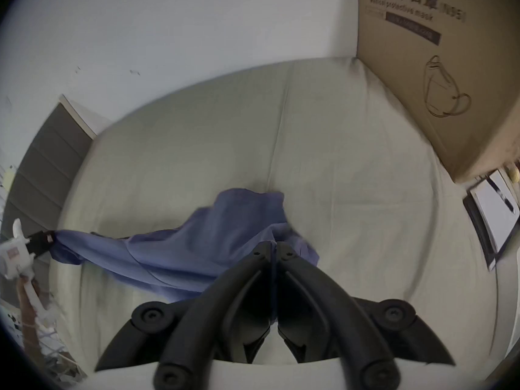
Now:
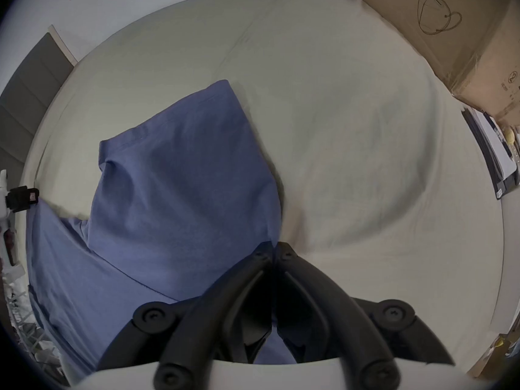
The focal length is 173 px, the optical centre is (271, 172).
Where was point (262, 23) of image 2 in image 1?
[278, 156]
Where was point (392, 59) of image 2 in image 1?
[400, 177]
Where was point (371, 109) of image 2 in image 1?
[373, 264]
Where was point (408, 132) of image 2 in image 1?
[401, 272]
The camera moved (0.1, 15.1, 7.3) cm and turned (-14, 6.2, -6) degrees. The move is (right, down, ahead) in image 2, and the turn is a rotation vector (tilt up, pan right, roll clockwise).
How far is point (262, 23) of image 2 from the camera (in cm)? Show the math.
Same point in image 1: (278, 156)
Lens distortion: too large to triangulate
Estimated depth ~ 22.4 cm
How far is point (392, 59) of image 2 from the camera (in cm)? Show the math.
Same point in image 1: (400, 177)
Lens distortion: too large to triangulate
Estimated depth ~ 19.4 cm
